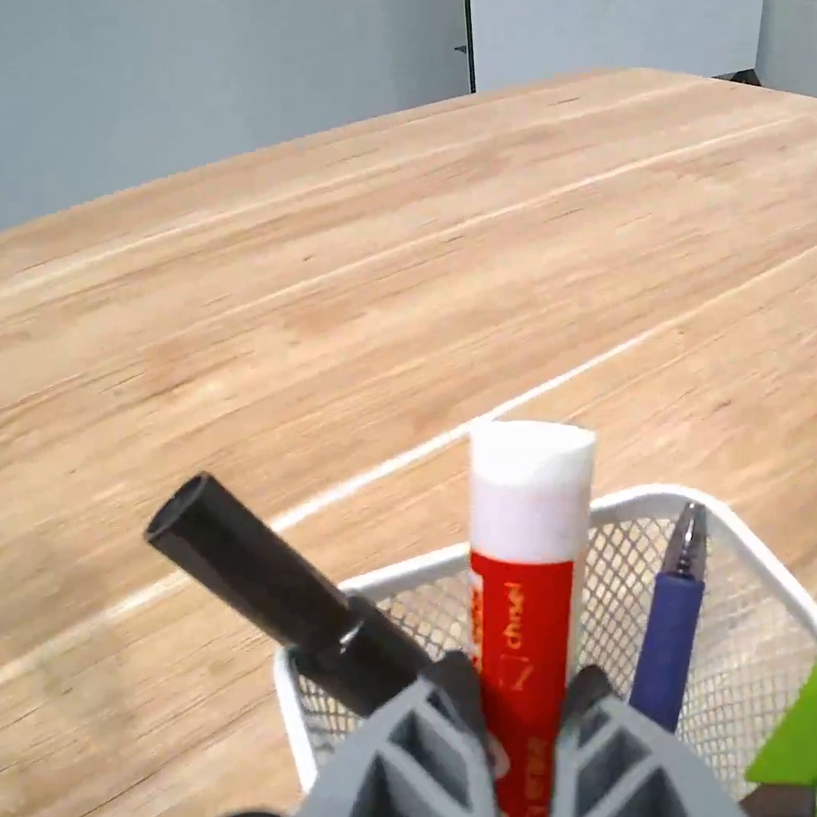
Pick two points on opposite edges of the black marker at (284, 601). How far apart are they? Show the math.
Actual size ≈ 1.4 cm
Endpoints: (261, 630), (313, 566)
Size in pixels = sqrt((313 - 261)^2 + (630 - 566)^2) = 82 px
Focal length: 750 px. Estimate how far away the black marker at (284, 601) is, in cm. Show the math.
Depth = focal length * actual size / size in pixels = 750 * 1.4 / 82 = 12.8 cm
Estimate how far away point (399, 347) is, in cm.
42.2
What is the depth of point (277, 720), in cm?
24.6
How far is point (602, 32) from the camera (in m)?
2.096
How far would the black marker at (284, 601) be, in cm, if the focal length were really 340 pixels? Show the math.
Depth = focal length * actual size / size in pixels = 340 * 1.4 / 82 = 5.8 cm
